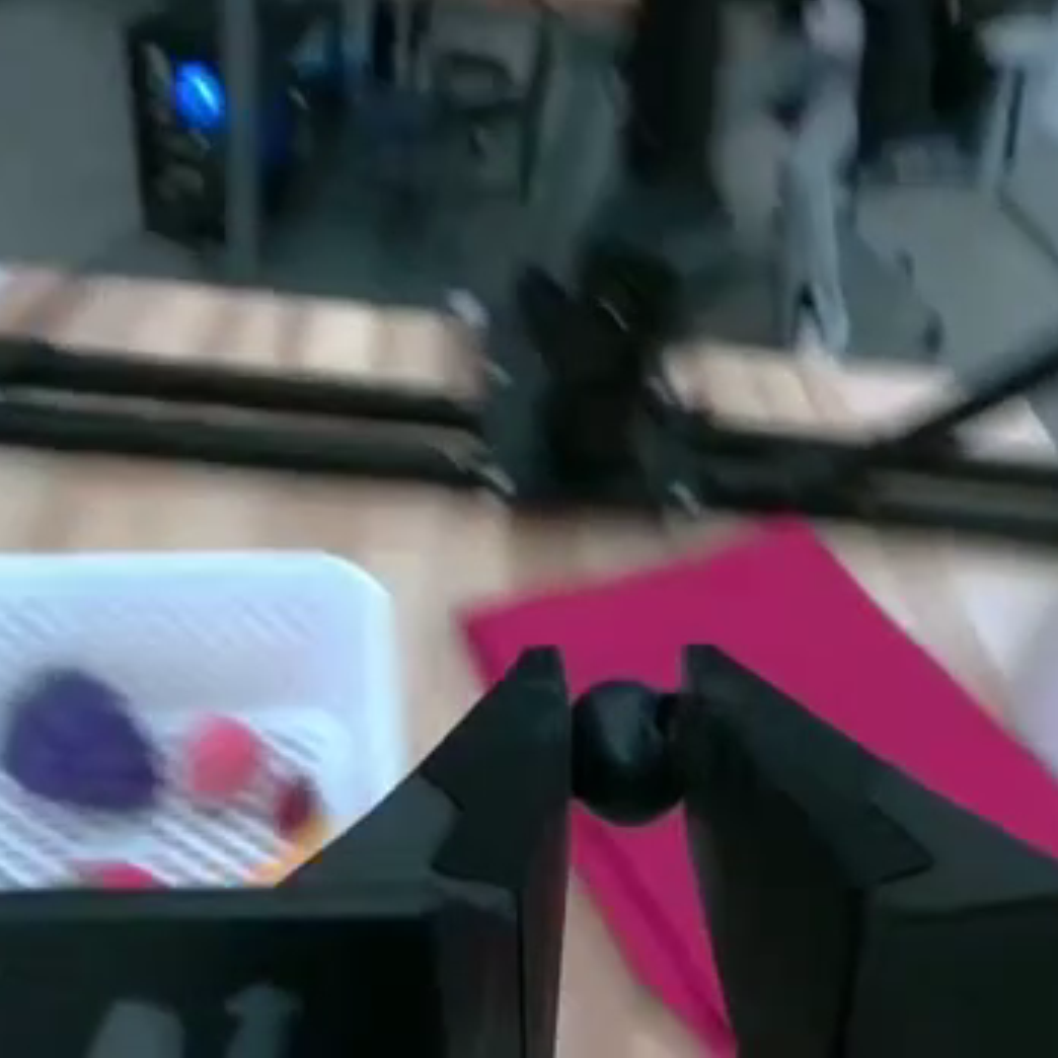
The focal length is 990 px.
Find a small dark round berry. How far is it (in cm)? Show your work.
Location: (627, 746)
Endpoints: (627, 682), (627, 825)
Apparent size = 825 − 682 = 143 px
Real size ≈ 1.5 cm
Depth = focal length × real size / apparent size = 990 × 1.5 / 143 = 10.4 cm
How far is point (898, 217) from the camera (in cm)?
322.9
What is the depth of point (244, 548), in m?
0.506
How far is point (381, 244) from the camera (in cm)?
235.4
